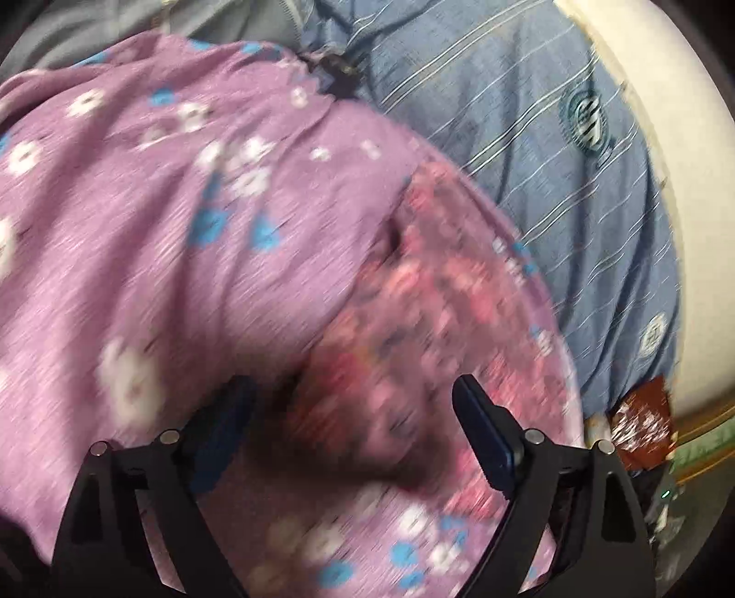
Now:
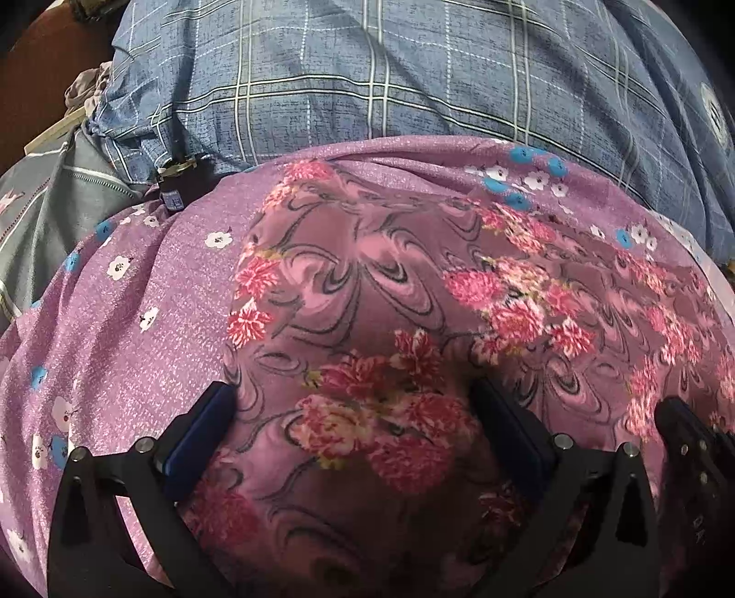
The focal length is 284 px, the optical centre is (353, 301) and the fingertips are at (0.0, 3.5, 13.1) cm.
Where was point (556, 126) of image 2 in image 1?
[546, 250]
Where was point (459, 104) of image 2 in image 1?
[514, 197]
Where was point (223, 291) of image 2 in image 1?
[377, 187]
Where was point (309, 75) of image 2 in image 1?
[467, 109]
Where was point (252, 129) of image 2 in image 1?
[408, 96]
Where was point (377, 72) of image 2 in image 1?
[497, 144]
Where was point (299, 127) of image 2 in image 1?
[432, 125]
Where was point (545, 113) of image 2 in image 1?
[547, 240]
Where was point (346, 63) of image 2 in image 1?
[488, 124]
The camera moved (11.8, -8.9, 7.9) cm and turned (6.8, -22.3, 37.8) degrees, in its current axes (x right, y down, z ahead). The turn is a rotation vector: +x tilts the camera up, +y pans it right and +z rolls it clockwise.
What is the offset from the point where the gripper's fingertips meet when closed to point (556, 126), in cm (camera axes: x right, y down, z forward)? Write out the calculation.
Same point in image 1: (546, 250)
Lens distortion: too large to triangulate
Depth by eye ≈ 16.6 cm
Right of the camera ≈ 18.1 cm
Down from the camera ≈ -15.5 cm
From the fingertips = (right, down, depth) − fingertips = (18.1, -15.5, 16.6) − (0.0, 3.5, 13.1) = (18.1, -19.0, 3.5) cm
Between the fingers? no
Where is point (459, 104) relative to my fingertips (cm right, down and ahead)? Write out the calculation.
Same point in image 1: (514, 197)
Lens distortion: large, but it mostly cancels out here
Corrected for the turn = (514, 197) rotated by (-6.8, 22.3, -37.8) degrees = (555, 77)
Parallax in x = 555 − 459 = 96 px
Pixels from centre = 555 − 353 = 202 px
Depth = (focal length × move right − pixels from centre × move ahead) ÷ parallax = (284 × 11.8 − 202 × 7.9) ÷ 96 = (3351.2 − 1595.8) ÷ 96 = 1755.4 ÷ 96 = 18.3 cm
Right of the camera ≈ 8.8 cm
Down from the camera ≈ -16.4 cm
From the fingertips = (right, down, depth) − fingertips = (8.8, -16.4, 18.3) − (0.0, 3.5, 13.1) = (8.8, -19.9, 5.2) cm
Between the fingers? no
